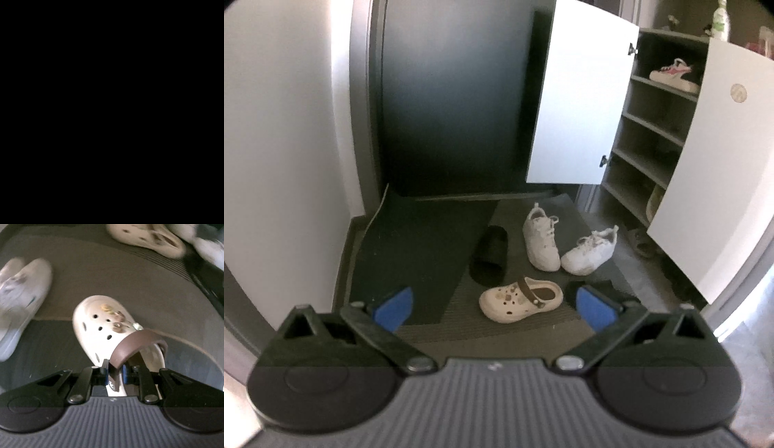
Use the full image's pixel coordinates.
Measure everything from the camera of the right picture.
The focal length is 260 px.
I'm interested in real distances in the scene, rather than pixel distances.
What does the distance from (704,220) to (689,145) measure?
0.24 m

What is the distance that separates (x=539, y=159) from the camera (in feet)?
3.21

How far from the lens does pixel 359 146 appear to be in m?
0.75

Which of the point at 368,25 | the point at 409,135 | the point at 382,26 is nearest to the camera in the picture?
the point at 368,25

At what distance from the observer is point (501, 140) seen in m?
1.10

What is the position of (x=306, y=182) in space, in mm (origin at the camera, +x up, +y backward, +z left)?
(113, -495, 464)

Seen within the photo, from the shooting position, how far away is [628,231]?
1.11 meters

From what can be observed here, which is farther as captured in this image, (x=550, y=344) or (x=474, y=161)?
(x=474, y=161)

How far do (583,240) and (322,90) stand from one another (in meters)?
1.02

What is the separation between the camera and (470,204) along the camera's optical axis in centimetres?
115.7

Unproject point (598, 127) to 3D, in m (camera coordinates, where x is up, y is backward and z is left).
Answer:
(0.411, -0.937, -0.429)

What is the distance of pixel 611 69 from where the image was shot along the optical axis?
2.558 feet

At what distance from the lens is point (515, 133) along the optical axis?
3.593ft

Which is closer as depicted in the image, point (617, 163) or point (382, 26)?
point (382, 26)

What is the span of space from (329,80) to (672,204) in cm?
119.2

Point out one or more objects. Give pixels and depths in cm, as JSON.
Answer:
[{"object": "shoe cabinet", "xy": [653, 137], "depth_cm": 100.7}, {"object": "entry mat", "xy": [417, 248], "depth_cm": 89.4}]

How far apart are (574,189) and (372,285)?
976 millimetres

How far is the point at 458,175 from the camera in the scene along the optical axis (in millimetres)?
1147
